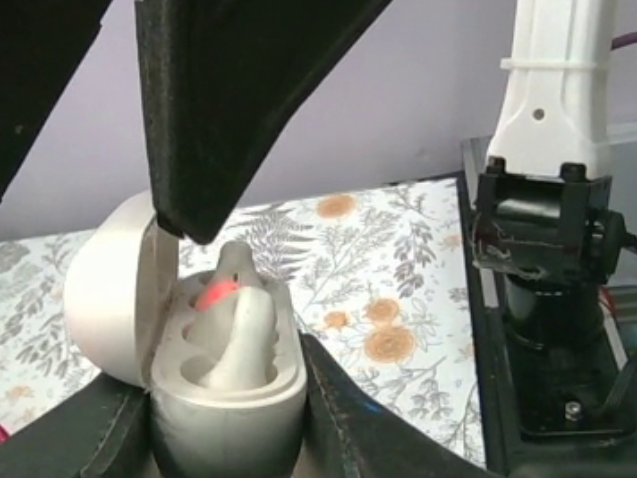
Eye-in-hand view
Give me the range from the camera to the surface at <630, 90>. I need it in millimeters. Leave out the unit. 730
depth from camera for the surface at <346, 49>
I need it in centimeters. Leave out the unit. 13.3
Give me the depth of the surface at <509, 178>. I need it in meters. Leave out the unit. 0.453
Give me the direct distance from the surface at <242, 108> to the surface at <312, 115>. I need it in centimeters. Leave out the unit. 65.6
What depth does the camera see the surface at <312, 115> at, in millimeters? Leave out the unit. 766
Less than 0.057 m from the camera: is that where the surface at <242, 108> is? no
